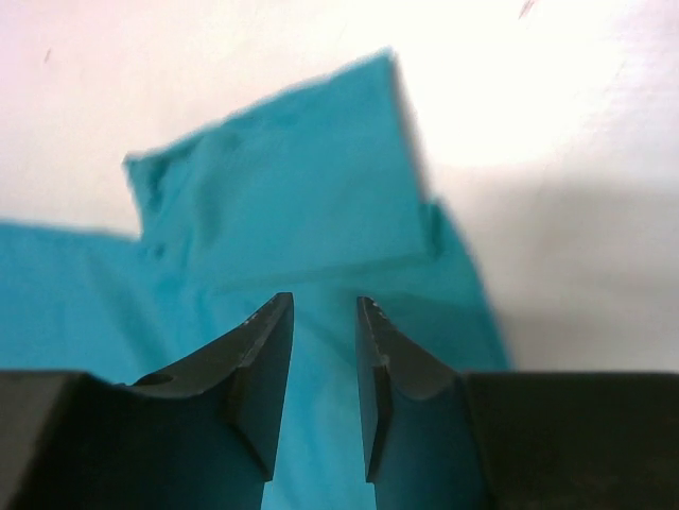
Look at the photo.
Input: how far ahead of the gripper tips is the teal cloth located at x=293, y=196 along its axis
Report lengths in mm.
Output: 52 mm in the pointing direction.
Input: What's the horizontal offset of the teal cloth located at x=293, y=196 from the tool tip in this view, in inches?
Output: Roughly 0.5 in left for the teal cloth located at x=293, y=196.
